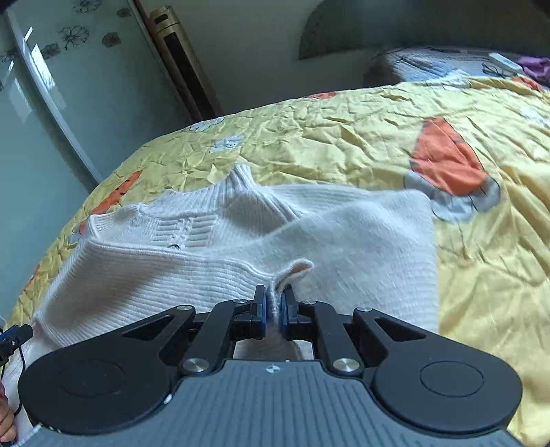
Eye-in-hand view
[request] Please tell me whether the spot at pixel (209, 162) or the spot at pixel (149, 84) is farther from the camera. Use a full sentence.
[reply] Ranking the spot at pixel (209, 162) and the spot at pixel (149, 84) by depth, the farther comes out as the spot at pixel (149, 84).
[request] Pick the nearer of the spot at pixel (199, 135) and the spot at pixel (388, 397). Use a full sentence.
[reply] Of the spot at pixel (199, 135) and the spot at pixel (388, 397), the camera is closer to the spot at pixel (388, 397).
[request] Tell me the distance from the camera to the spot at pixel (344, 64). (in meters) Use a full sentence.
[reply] The spot at pixel (344, 64) sits 1.010 m from the camera.
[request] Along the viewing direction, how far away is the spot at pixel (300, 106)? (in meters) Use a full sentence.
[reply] The scene depth at the spot at pixel (300, 106) is 0.468 m.
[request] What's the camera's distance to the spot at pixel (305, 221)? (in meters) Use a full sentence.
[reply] The z-distance from the camera to the spot at pixel (305, 221) is 0.194 m.
